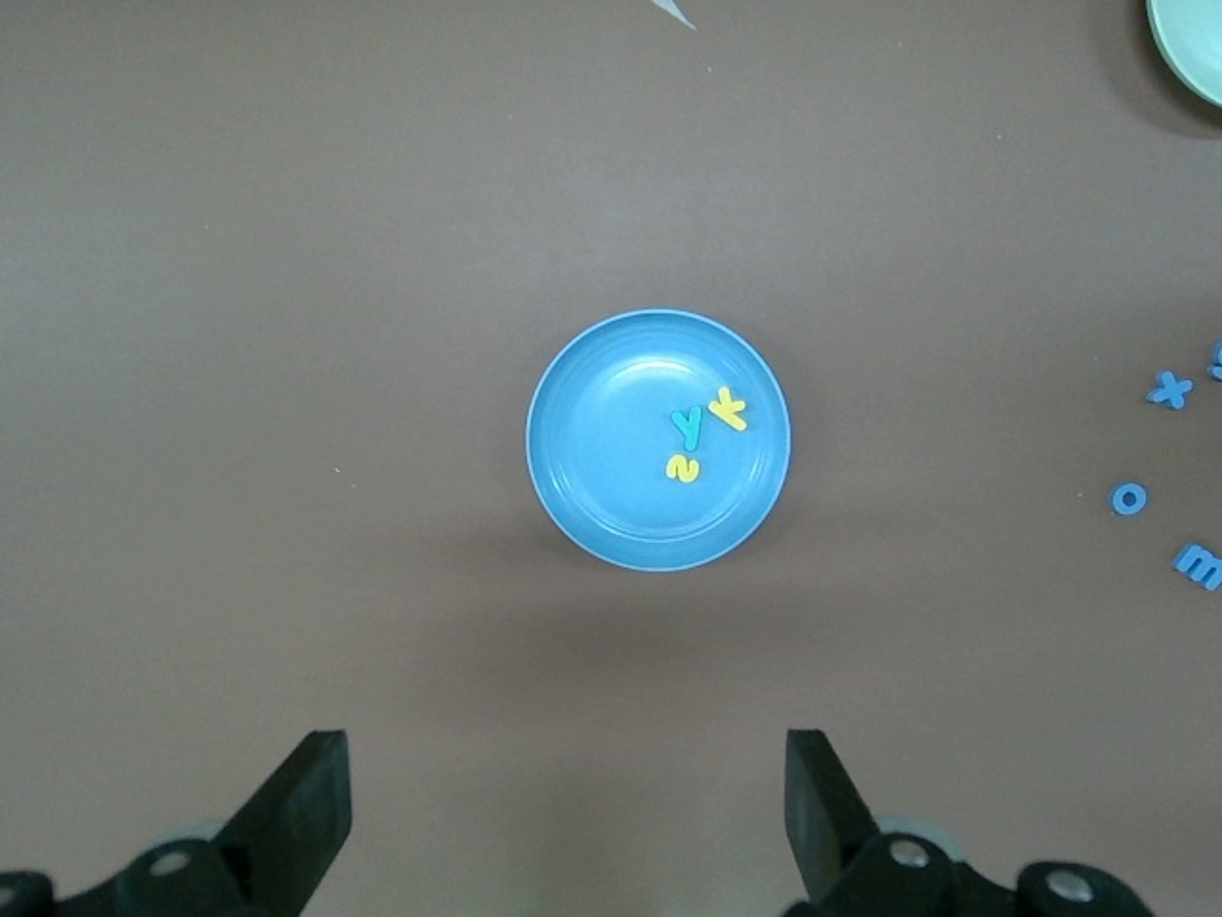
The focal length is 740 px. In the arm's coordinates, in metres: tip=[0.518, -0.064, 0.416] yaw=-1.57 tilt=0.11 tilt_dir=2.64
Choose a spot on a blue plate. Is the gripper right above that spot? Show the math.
Blue plate: at (655, 469)
Where the gripper would land: (633, 447)
Offset right in the image ≈ 0.017 m
Offset up in the image ≈ -0.017 m
Image right, in the arm's axes = (cos(yaw), sin(yaw)) = (cos(-1.57), sin(-1.57)) = (0.001, -1.000)
Image up, in the arm's axes = (-sin(yaw), cos(yaw)) = (1.000, 0.001)
Move = offset right × image right + offset up × image up = 0.017 × (0.001, -1.000) + (-0.017) × (1.000, 0.001) = (-0.017, -0.017) m
Target = tip + move = (0.518, -0.064) + (-0.017, -0.017) = (0.501, -0.081) m
Distance to move = √((-0.017)² + (-0.017)²) = 0.024 m
Lined up (within 0.02 m)? 0.024 ≥ 0.02, so no
